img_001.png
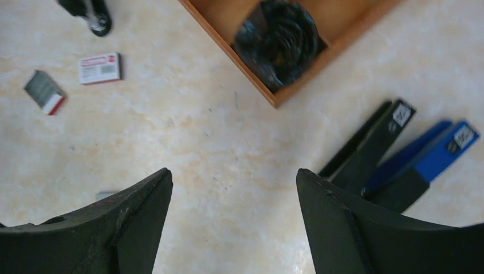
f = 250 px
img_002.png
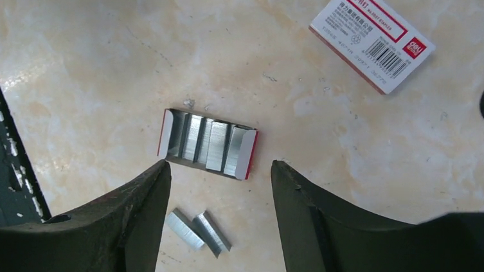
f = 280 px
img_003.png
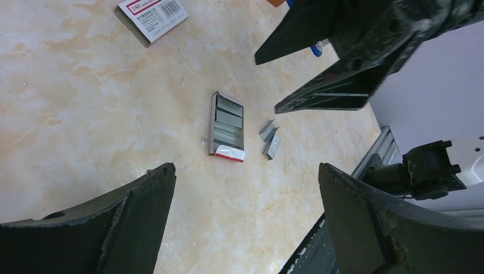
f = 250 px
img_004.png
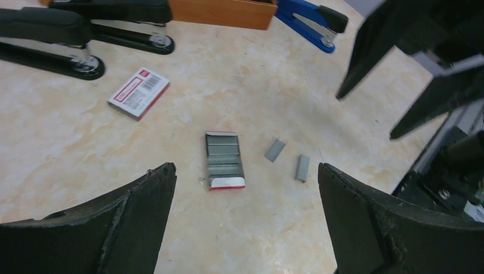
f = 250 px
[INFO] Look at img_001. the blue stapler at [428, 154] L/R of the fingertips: right
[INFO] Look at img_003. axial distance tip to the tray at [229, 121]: 0.105 m
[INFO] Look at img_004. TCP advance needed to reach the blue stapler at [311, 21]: 0.384 m
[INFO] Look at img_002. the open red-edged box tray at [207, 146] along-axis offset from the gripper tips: 0.045 m
